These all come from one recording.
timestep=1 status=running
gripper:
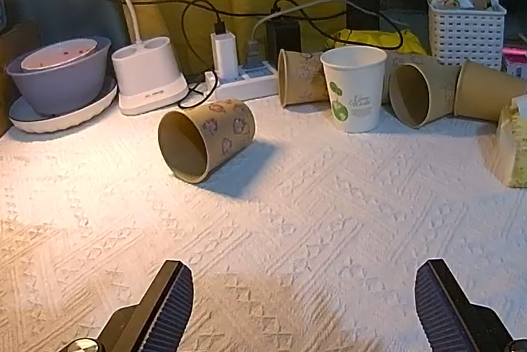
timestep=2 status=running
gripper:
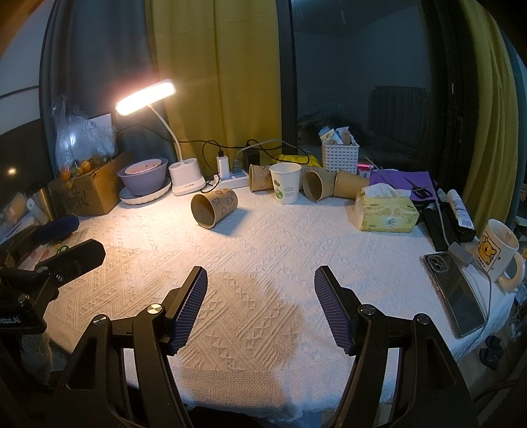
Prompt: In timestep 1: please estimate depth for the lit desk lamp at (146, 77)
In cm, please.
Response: Roughly 56.6 centimetres.

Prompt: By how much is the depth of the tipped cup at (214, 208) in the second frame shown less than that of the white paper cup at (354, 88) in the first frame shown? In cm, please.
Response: 6.4 centimetres.

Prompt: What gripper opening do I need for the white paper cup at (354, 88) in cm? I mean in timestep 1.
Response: Roughly 6.0 centimetres.

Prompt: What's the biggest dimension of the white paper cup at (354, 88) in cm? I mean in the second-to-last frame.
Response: Roughly 10.0 centimetres.

